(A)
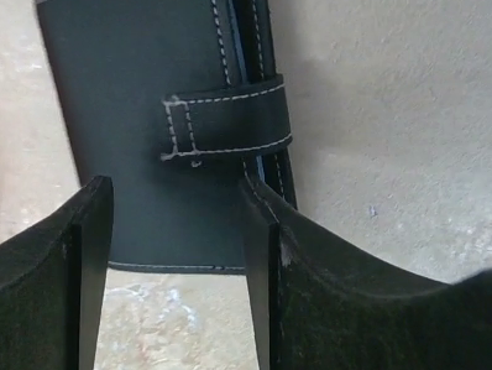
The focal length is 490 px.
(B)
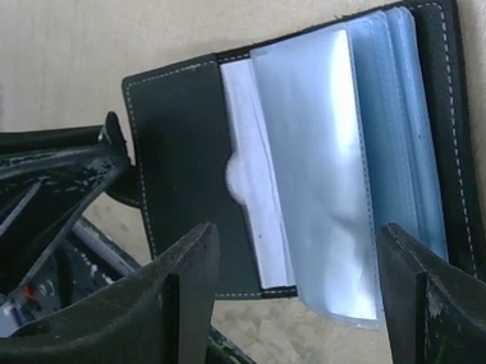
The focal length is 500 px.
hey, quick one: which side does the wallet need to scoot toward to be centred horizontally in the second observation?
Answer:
Left
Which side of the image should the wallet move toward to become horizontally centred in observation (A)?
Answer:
Right
